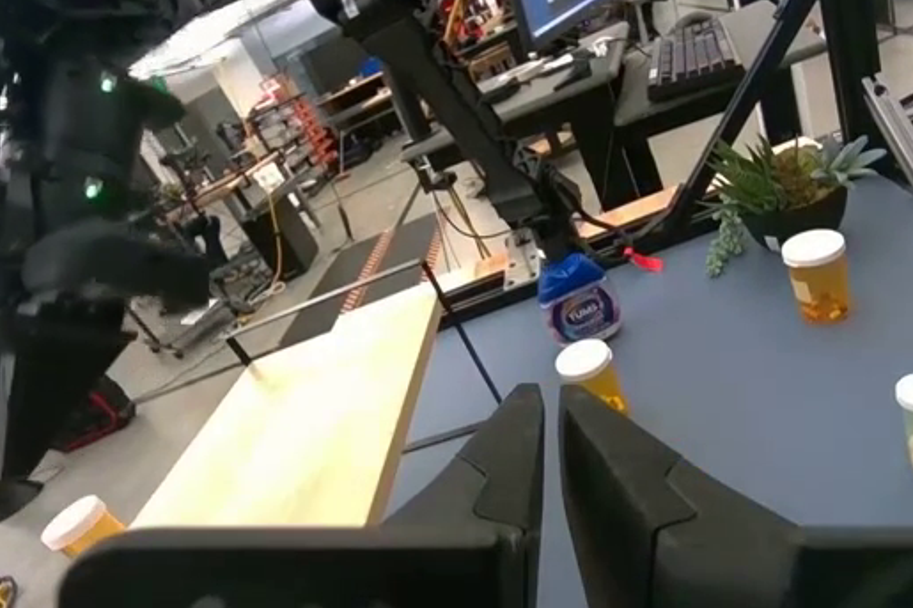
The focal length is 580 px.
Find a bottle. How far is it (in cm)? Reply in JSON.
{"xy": [577, 296], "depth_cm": 55.8}
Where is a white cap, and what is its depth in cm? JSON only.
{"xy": [814, 249], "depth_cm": 45.5}
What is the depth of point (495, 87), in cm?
122.5
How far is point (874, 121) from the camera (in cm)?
59.4
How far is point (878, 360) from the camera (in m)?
0.414
